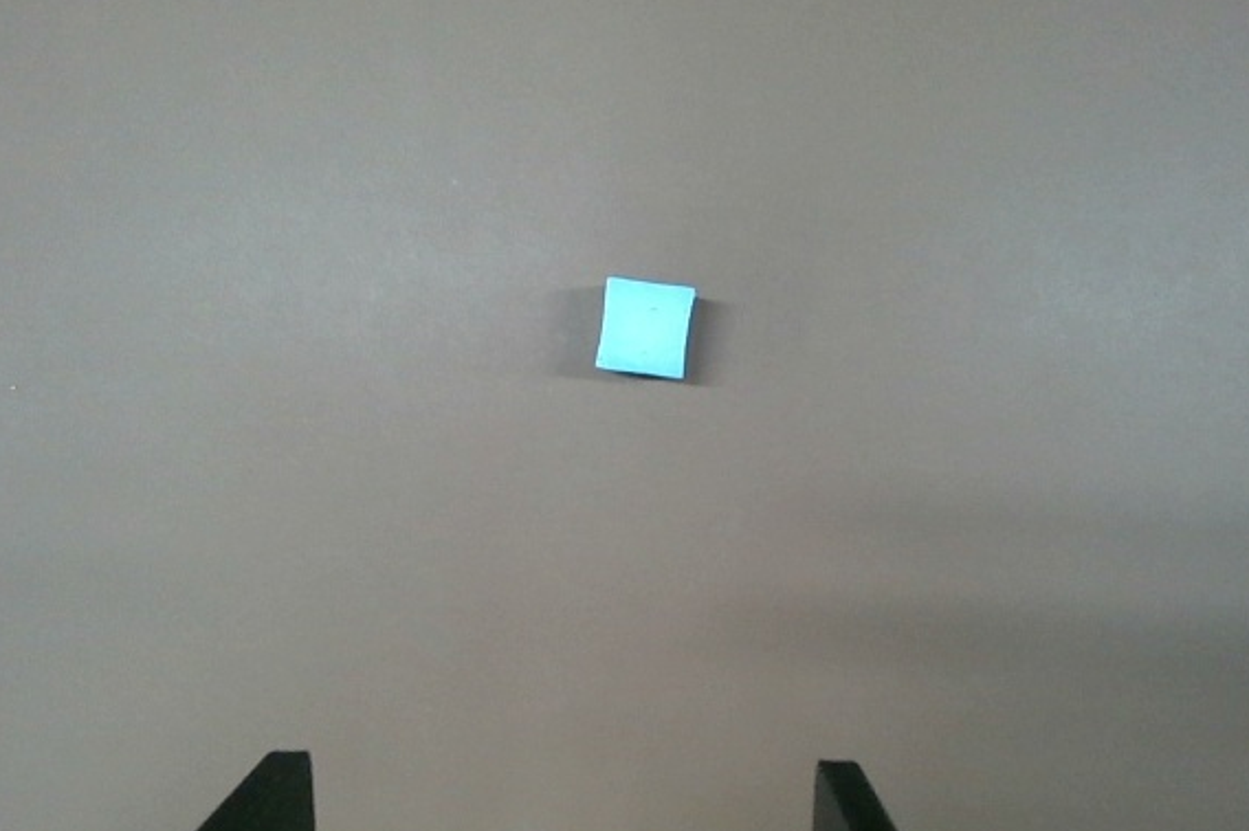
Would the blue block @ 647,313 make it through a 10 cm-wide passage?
Yes.
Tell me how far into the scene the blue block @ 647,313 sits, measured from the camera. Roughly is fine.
About 0.58 m.
